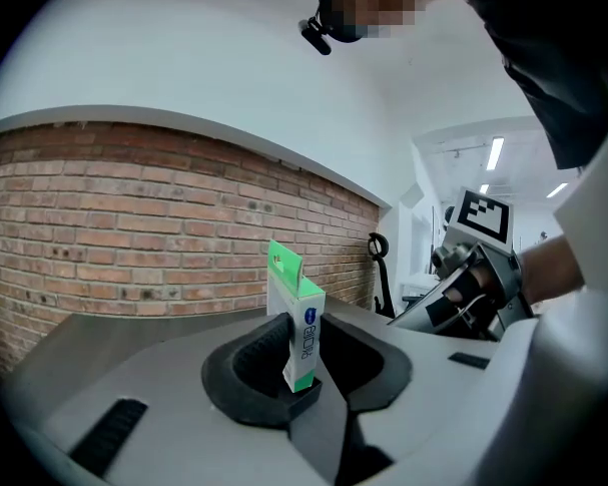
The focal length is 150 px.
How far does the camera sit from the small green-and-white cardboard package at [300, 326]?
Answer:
10.1 cm
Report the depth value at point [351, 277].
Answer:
104.1 cm
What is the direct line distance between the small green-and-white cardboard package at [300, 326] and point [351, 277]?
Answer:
101.6 cm
